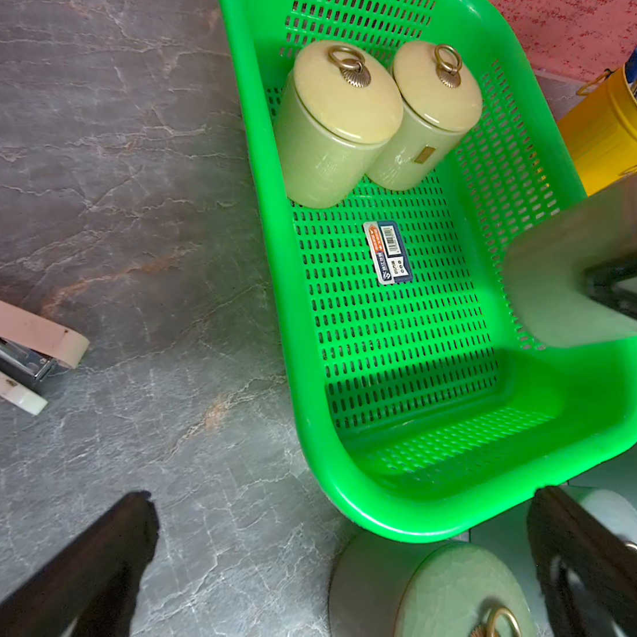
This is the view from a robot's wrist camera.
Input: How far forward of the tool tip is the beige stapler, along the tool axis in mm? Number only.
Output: 105
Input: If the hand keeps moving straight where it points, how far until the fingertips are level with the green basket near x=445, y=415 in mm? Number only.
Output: 170
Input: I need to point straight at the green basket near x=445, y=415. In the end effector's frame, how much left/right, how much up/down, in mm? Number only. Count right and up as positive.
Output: 81, -136
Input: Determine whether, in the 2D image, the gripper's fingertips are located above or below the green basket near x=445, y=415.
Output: below
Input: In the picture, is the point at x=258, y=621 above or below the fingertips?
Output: below
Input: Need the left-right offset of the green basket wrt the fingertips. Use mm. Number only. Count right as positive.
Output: 81
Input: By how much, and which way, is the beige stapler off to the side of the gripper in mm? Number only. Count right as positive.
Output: -176
